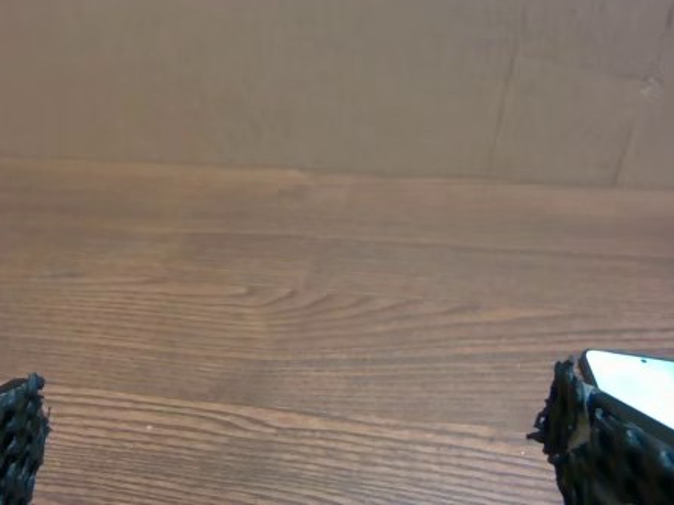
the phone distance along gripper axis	15.8 cm.
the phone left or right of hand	Right.
